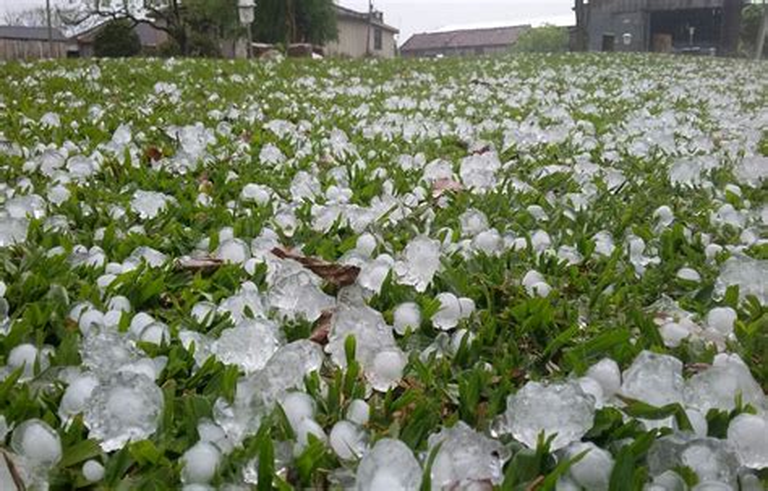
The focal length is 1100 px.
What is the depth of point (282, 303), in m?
0.93
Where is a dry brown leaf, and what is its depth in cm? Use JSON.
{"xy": [323, 268], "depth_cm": 94.7}
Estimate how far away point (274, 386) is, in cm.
91.5
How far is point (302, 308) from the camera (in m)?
0.93
